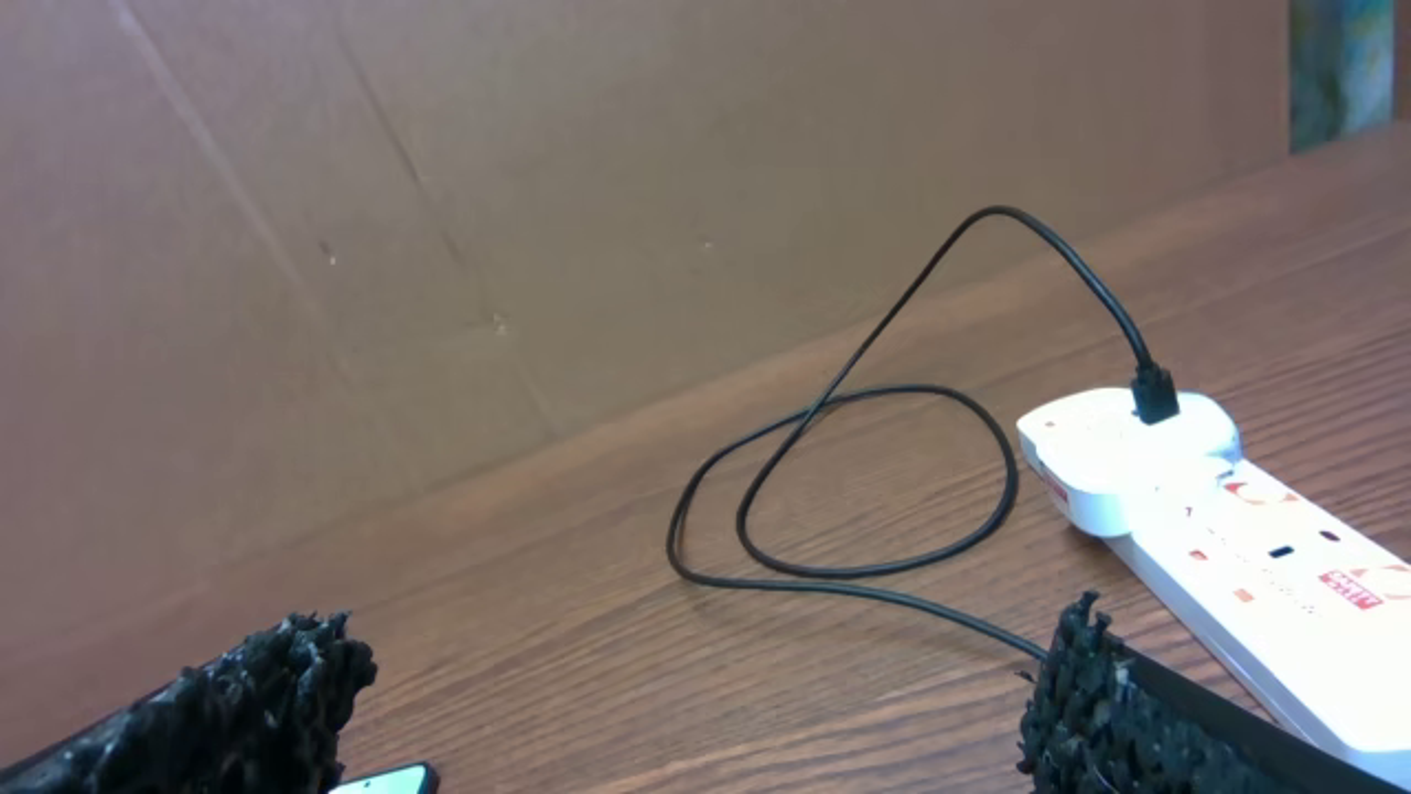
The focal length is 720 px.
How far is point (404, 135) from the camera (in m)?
0.556
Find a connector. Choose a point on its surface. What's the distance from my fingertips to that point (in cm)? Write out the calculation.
Where the fingertips would meet: at (697, 656), depth ≈ 9.5 cm
Connector: at (1154, 387), depth ≈ 27.7 cm
Forward = object depth − fingertip depth = 27.7 − 9.5 = 18.2 cm
Right of the fingertips ≈ 17.8 cm
Down from the fingertips ≈ -3.8 cm
Distance = √(forward² + right² + down²) = √(18.2² + 17.8² + (-3.8)²) = 25.7 cm
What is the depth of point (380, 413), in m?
0.649
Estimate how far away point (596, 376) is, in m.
0.641
